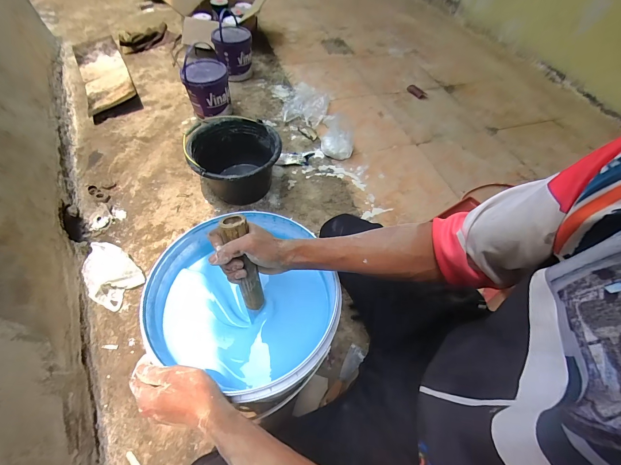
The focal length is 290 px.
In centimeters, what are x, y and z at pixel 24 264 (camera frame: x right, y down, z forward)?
(-62.9, 6.9, 63.2)

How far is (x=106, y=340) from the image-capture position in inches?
29.33

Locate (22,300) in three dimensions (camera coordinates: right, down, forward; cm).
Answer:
(-58.7, 13.9, 58.5)

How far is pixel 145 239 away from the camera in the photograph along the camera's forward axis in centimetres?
92.2

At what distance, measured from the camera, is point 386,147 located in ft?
4.152

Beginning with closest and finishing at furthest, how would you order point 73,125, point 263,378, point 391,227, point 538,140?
point 391,227, point 263,378, point 73,125, point 538,140

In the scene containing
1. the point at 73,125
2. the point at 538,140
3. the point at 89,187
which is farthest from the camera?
the point at 538,140

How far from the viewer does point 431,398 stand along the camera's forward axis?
14.73 inches

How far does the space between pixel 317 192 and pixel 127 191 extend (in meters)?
0.691

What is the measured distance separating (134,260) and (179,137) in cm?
59.0

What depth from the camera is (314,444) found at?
0.445 meters

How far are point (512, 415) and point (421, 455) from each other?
17.5cm

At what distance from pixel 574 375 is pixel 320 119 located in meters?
1.241

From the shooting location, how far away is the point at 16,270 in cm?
59.8

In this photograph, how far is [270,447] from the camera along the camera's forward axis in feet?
0.997

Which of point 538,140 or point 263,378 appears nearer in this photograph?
point 263,378

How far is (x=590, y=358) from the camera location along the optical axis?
20.9 cm

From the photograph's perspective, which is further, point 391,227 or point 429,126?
point 429,126

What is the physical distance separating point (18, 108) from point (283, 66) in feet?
3.832

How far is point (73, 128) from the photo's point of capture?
121.2 centimetres

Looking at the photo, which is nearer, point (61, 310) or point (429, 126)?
point (61, 310)

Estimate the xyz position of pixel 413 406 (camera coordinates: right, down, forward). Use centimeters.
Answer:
(15.7, 26.6, 43.7)

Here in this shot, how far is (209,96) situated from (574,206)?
1.238m
